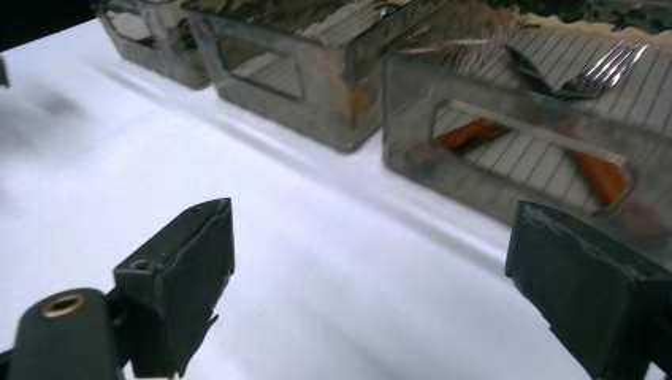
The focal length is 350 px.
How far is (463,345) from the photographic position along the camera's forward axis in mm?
144

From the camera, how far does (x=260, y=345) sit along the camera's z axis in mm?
153

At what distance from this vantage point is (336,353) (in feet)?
0.485

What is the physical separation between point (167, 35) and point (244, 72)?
70 millimetres

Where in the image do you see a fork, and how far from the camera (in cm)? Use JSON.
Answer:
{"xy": [610, 67], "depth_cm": 27.3}

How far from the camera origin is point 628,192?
130 mm

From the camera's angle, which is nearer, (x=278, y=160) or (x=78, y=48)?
(x=278, y=160)

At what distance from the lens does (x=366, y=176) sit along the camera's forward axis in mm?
219

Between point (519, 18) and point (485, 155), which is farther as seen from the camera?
point (519, 18)

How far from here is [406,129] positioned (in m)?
0.189

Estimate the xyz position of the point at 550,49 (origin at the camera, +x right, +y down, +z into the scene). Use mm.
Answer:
(190, -124, 302)

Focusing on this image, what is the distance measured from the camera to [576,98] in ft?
0.820

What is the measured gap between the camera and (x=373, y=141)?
24.1 cm

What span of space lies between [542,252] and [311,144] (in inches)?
7.17

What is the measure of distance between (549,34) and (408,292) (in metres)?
0.301

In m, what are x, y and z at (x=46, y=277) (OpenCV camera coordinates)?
(-0.161, 0.049, 0.191)

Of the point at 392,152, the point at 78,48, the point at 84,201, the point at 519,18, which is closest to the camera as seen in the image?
the point at 392,152

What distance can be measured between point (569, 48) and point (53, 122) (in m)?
0.461
